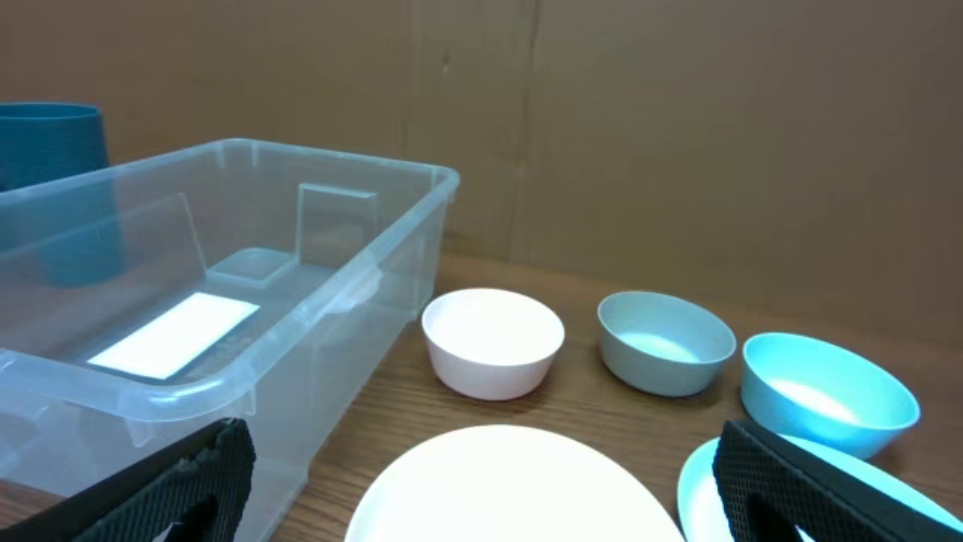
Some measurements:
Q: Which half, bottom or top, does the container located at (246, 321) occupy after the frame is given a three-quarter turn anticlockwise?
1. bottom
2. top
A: 2
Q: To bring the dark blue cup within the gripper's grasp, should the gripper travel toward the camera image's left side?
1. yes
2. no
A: 1
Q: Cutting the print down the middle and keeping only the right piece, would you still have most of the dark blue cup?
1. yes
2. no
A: 2
